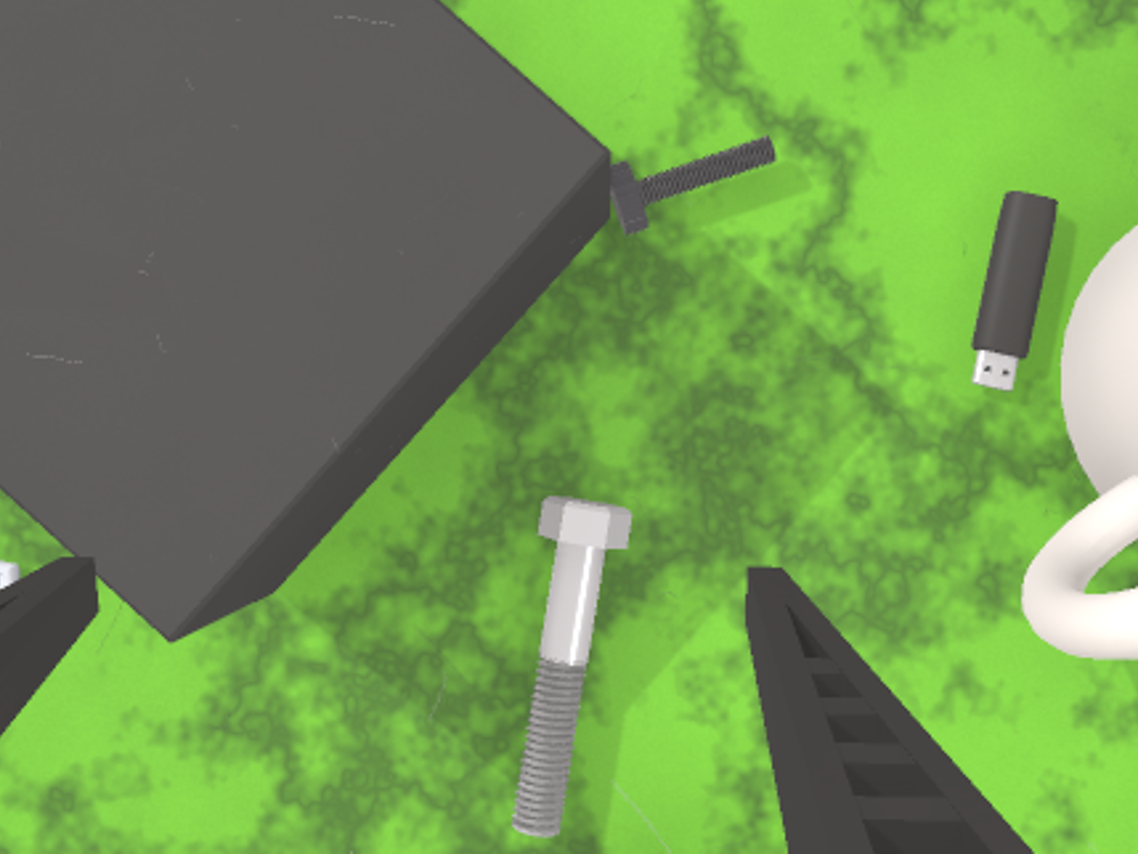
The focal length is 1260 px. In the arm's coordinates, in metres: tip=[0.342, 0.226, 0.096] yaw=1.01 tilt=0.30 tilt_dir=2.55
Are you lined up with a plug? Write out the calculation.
Plug: pixel (1011, 287)
Spot straight below the gripper: (517, 505)
Gap right in the picture ≈ 0.099 m
Gap up in the picture ≈ 0.046 m
Picture right, in the arm's axes = (cos(yaw), sin(yaw)) = (cos(1.01), sin(1.01)) = (0.532, 0.847)
Picture up, in the arm's axes = (-sin(yaw), cos(yaw)) = (-0.847, 0.532)
Move = gap right × picture right + gap up × picture up = 0.099 × (0.532, 0.847) + 0.046 × (-0.847, 0.532) = (0.014, 0.108) m
New position = tip + move = (0.342, 0.226) + (0.014, 0.108) = (0.356, 0.334) m
Distance to move = √(0.014² + 0.108²) = 0.109 m
Lined up (within 0.02 m)? 0.109 ≥ 0.02, so no
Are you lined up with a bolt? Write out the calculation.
Bolt: pixel (563, 653)
Spot straight below the gripper: (517, 505)
Gap right in the picture ≈ 0.010 m
Gap up in the picture ≈ -0.028 m
Picture right, in the arm's axes = (cos(yaw), sin(yaw)) = (cos(1.01), sin(1.01)) = (0.532, 0.847)
Picture up, in the arm's axes = (-sin(yaw), cos(yaw)) = (-0.847, 0.532)
Move = gap right × picture right + gap up × picture up = 0.010 × (0.532, 0.847) + (-0.028) × (-0.847, 0.532) = (0.029, -0.006) m
New position = tip + move = (0.342, 0.226) + (0.029, -0.006) = (0.371, 0.220) m
Distance to move = √(0.029² + (-0.006)²) = 0.030 m
Lined up (within 0.02 m)? 0.030 ≥ 0.02, so no
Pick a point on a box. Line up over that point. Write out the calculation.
Box: pixel (149, 208)
Spot straight below the gripper: (517, 505)
Gap right in the picture ≈ -0.055 m
Gap up in the picture ≈ 0.049 m
Picture right, in the arm's axes = (cos(yaw), sin(yaw)) = (cos(1.01), sin(1.01)) = (0.532, 0.847)
Picture up, in the arm's axes = (-sin(yaw), cos(yaw)) = (-0.847, 0.532)
Move = gap right × picture right + gap up × picture up = -0.055 × (0.532, 0.847) + 0.049 × (-0.847, 0.532) = (-0.071, -0.021) m
New position = tip + move = (0.342, 0.226) + (-0.071, -0.021) = (0.271, 0.205) m
Distance to move = √((-0.071)² + (-0.021)²) = 0.074 m
Lined up already (within 0.02 m)? 0.074 ≥ 0.02, so no
